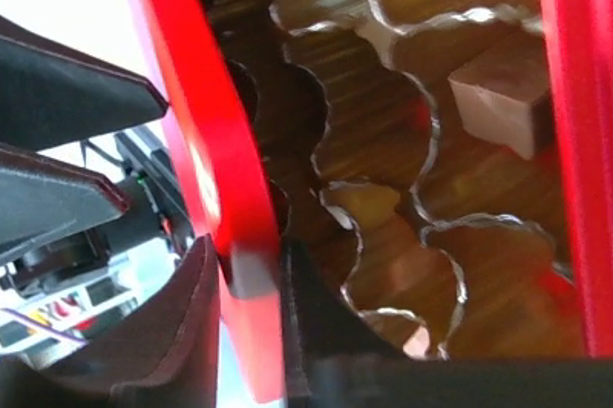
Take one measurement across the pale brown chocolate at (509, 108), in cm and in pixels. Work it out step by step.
Physical size ≈ 2.3 cm
Endpoints: (490, 49), (527, 160)
Size in the image = √((527 − 490)² + (160 − 49)²) = 117 px
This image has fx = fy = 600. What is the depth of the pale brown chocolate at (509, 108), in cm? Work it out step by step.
Depth = focal length × physical size ÷ size in the image = 600 × 2.3 ÷ 117 = 11.8 cm
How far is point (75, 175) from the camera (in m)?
0.146
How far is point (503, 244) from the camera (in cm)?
14.7
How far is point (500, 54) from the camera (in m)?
0.120
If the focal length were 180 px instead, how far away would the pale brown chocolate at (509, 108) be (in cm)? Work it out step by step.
Depth = focal length × physical size ÷ size in the image = 180 × 2.3 ÷ 117 = 3.5 cm
